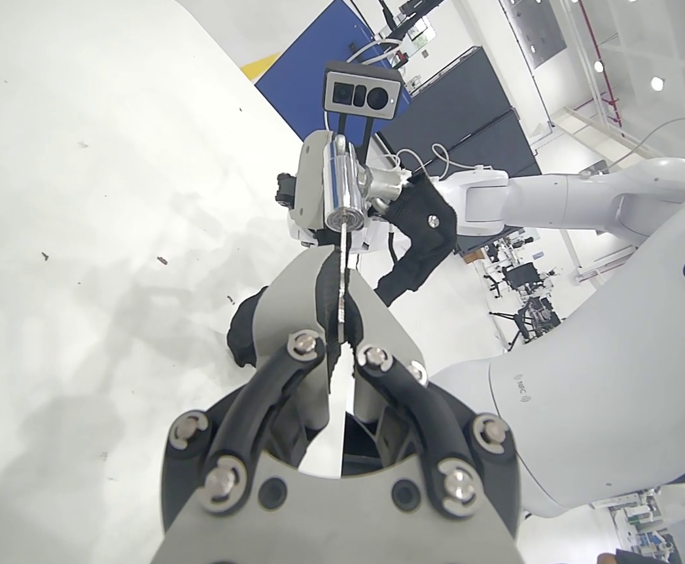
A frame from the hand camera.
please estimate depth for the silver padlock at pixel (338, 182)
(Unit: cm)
16.6 cm.
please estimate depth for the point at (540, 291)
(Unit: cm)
508.3 cm.
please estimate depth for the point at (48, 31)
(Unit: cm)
30.1 cm.
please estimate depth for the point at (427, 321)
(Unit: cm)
278.1 cm.
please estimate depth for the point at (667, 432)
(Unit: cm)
28.8 cm.
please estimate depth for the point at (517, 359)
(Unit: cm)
43.9 cm.
